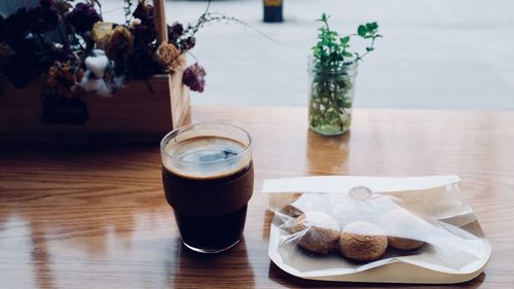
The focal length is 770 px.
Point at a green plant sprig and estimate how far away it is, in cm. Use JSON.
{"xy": [340, 44], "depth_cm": 91.2}
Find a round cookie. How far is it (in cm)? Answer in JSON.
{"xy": [317, 231], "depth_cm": 73.2}
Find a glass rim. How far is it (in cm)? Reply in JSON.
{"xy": [205, 163], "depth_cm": 70.5}
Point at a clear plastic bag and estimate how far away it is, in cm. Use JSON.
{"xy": [378, 232], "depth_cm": 72.9}
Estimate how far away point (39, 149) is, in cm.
95.2
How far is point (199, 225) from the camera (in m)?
0.730
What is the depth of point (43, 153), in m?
0.943
